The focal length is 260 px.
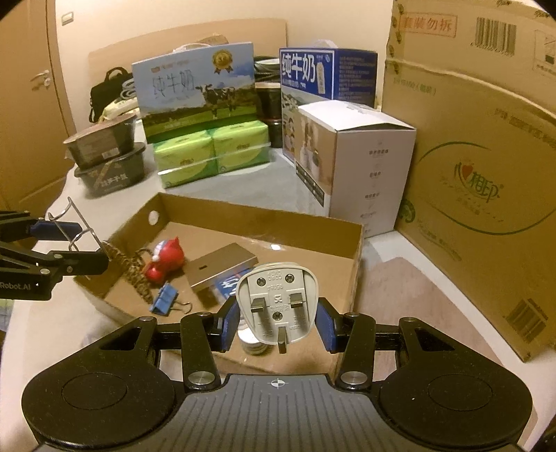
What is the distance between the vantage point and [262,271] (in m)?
0.138

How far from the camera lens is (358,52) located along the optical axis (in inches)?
12.68

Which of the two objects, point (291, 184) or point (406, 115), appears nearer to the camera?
point (406, 115)

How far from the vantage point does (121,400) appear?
0.043 metres

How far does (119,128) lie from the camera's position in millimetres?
475

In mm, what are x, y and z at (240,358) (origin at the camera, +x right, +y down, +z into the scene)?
(-40, 126, 257)

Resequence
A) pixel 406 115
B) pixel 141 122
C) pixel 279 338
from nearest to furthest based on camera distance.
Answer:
pixel 279 338 < pixel 406 115 < pixel 141 122

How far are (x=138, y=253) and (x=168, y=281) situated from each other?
0.292 ft

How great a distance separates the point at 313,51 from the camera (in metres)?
0.365

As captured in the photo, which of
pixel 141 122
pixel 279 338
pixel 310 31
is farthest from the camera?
pixel 310 31

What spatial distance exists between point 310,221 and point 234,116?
369mm

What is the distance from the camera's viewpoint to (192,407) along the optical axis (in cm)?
4.6

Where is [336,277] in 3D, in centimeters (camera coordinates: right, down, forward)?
(7.8, 4.9, 34.0)

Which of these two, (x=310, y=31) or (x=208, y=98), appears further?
(x=310, y=31)

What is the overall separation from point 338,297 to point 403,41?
0.371 metres

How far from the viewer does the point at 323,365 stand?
24.9 cm

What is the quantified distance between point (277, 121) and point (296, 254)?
0.404 meters

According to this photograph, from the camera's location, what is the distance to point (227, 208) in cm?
37.7

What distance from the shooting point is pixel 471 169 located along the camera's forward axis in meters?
0.240

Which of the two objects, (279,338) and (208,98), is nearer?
(279,338)

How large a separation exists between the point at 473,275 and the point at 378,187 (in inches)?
7.24

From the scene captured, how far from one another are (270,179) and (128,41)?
145.0 cm

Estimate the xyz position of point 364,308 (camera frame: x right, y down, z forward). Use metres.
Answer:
(0.107, 0.083, 0.302)
